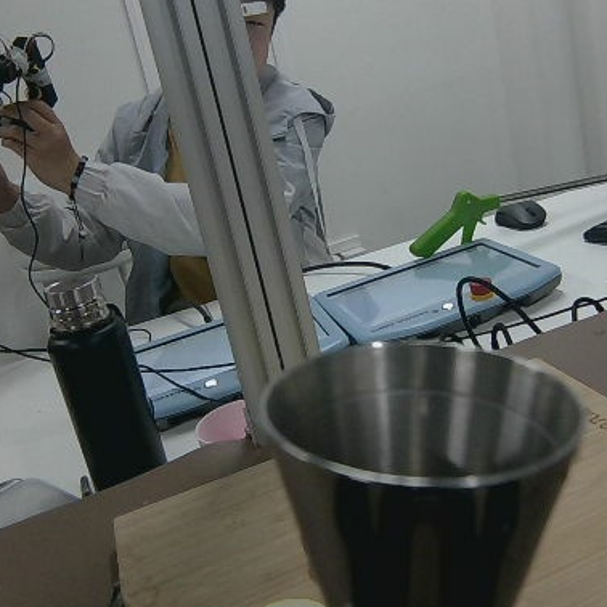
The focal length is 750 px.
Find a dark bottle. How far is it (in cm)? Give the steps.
Location: (89, 342)
Edge pixels: (63, 391), (137, 365)
Span in the image = √((137 - 63)² + (391 - 365)²) = 78 px
Real span ≈ 6.7 cm
Distance = focal length · real span / span in the image = 750 · 6.7 / 78 = 64.4 cm
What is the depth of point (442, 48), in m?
2.657
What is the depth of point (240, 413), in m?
0.683
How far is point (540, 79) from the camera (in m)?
2.612
